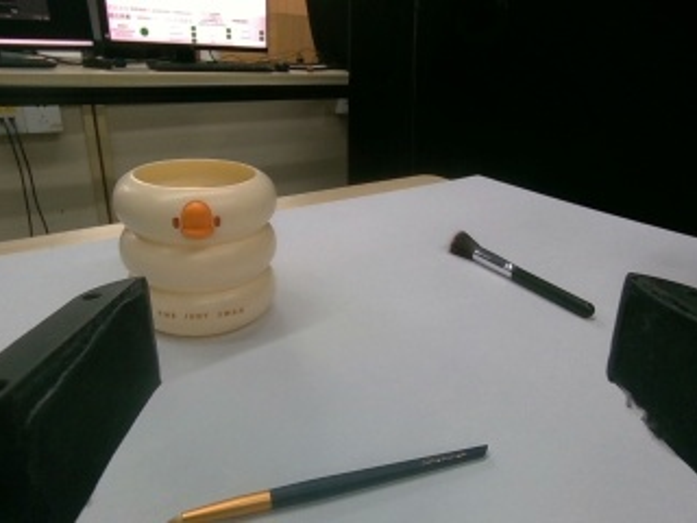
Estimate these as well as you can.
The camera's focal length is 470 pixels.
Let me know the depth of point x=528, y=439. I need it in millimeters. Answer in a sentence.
Point x=528, y=439 sits 244 mm from the camera.
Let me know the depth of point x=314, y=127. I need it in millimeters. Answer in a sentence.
Point x=314, y=127 sits 1920 mm from the camera.
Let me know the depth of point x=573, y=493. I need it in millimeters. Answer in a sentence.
Point x=573, y=493 sits 215 mm from the camera.
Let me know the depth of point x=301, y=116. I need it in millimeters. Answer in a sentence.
Point x=301, y=116 sits 1859 mm from the camera.
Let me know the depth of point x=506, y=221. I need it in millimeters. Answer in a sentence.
Point x=506, y=221 sits 559 mm from the camera.
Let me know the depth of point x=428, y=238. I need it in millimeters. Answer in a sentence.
Point x=428, y=238 sits 494 mm from the camera.
